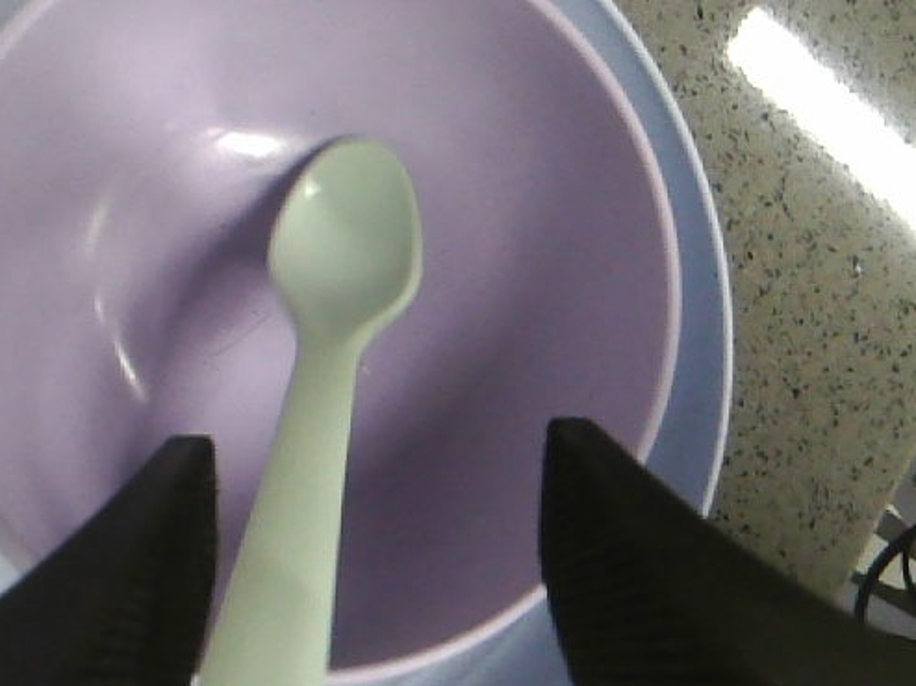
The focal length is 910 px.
Q: Check whether the lavender bowl located at x=123, y=143 sits less than 250 mm away from the jaw tips. Return a boolean.
A: true
Q: Check whether the spoon located at x=345, y=245 sits less than 200 mm away from the jaw tips. Return a boolean.
A: true
